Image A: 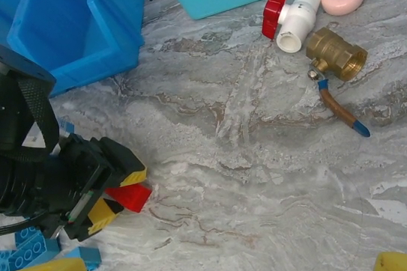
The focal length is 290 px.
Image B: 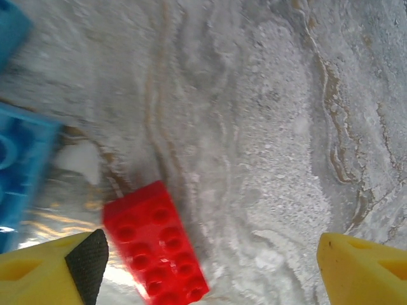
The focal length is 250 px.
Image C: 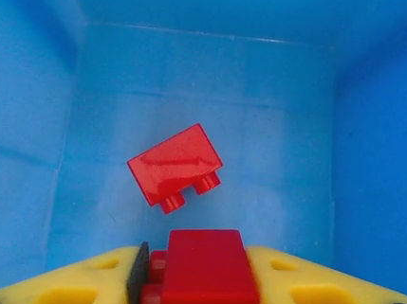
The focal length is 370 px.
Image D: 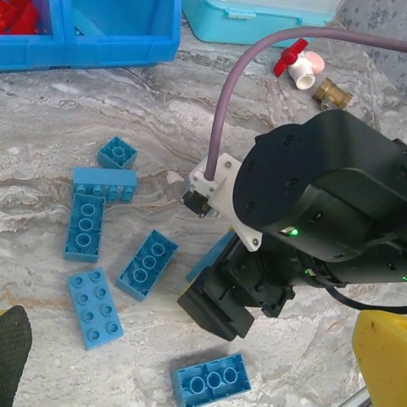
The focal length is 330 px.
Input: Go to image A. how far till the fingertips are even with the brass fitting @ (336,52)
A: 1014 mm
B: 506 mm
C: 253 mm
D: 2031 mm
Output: C
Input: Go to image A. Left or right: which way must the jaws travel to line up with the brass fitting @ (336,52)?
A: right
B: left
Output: A
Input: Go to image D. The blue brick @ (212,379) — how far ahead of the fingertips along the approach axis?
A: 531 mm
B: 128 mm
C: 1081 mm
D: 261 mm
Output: B
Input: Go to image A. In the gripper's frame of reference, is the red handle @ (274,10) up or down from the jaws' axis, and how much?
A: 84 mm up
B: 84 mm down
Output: A
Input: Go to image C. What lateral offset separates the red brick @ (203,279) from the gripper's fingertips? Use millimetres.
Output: 2 mm right
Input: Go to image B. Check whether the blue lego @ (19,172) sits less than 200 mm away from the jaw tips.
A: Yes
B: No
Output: A
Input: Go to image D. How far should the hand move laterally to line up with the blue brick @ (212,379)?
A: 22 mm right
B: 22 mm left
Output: A
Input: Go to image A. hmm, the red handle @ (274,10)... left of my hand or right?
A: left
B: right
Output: B
